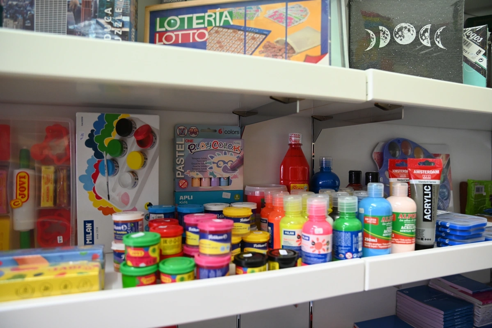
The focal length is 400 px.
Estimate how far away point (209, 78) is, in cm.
68.8
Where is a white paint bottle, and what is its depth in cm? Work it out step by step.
Position in the image: (402, 218)
Edges: (401, 182), (403, 251)
Size in the image = √((403 − 401)² + (251 − 182)²) = 69 px
Actual size ≈ 15.3 cm
Distance from the camera = focal length × actual size / size in the image = 400 × 15.3 / 69 = 88.7 cm
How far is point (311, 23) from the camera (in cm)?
86.3
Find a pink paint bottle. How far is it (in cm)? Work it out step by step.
Position in the image: (316, 233)
Edges: (315, 263), (318, 197)
Size in the image = √((318 − 315)² + (263 − 197)²) = 66 px
Actual size ≈ 13.3 cm
Distance from the camera = focal length × actual size / size in the image = 400 × 13.3 / 66 = 80.6 cm
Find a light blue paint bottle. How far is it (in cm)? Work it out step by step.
Position in the image: (375, 221)
Edges: (374, 183), (376, 255)
Size in the image = √((376 − 374)² + (255 − 183)²) = 72 px
Actual size ≈ 15.2 cm
Distance from the camera = focal length × actual size / size in the image = 400 × 15.2 / 72 = 84.4 cm
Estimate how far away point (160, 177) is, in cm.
105.3
